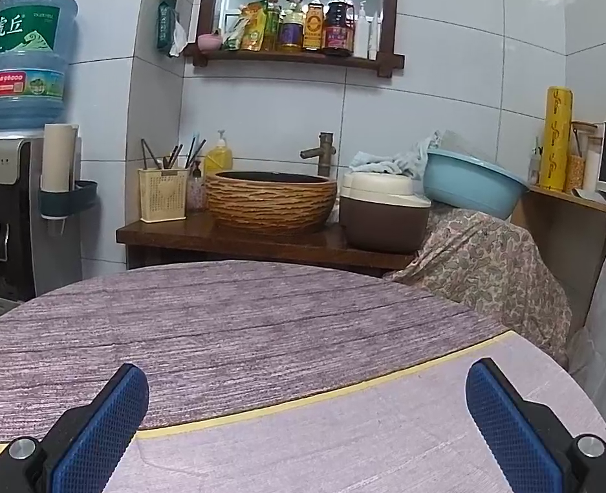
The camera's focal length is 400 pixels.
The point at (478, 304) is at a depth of 96.3 cm.
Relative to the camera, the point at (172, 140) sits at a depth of 132.0 cm.
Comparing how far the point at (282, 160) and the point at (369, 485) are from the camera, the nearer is the point at (369, 485).
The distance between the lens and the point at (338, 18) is 115.1 cm.
